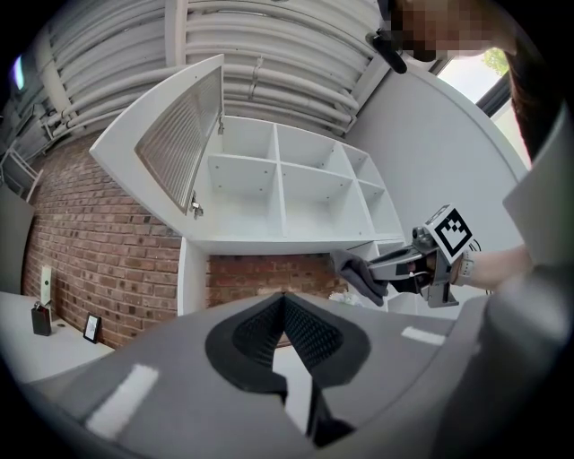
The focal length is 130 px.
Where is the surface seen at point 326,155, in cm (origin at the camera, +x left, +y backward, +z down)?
(-28.7, -84.3, -49.7)

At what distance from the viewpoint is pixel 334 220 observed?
773 mm

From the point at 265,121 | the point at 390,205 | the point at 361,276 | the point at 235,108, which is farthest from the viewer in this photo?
the point at 235,108

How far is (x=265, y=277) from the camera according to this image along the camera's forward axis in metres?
0.638

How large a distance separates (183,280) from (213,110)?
59.7cm

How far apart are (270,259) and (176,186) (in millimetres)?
527

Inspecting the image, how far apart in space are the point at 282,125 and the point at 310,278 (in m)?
0.850

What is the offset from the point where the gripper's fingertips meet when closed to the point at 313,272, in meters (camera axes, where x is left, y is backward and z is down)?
(-0.150, -0.613, 0.193)

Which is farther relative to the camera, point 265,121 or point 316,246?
point 265,121

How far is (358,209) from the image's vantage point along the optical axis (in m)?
0.607

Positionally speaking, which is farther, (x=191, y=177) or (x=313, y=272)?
(x=313, y=272)

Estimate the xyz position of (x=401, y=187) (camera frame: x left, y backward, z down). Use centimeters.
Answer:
(-95.3, -88.7, -32.9)

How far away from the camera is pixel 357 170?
940 millimetres

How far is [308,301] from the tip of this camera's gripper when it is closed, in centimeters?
2.0

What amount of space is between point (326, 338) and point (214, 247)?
44.8 centimetres

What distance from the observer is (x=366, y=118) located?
1139mm

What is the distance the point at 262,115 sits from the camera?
44.32 inches

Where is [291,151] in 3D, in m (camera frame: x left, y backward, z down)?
(-0.038, -0.804, -0.489)

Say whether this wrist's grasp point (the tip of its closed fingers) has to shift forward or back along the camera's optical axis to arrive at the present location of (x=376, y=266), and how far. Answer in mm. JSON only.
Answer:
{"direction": "forward", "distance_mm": 87}

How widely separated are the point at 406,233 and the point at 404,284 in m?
0.984

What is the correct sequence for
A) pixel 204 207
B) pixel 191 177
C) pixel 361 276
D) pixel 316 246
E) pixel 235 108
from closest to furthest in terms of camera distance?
pixel 361 276 < pixel 191 177 < pixel 204 207 < pixel 316 246 < pixel 235 108

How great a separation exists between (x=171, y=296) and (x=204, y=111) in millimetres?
750

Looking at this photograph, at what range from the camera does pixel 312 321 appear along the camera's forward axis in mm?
72

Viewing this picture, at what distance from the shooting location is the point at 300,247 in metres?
0.521

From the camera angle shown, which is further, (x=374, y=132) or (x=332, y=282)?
(x=374, y=132)

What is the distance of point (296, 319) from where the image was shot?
0.086m

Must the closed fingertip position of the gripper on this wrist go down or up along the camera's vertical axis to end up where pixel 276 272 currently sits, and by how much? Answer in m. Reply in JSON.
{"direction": "down", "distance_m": 0.175}
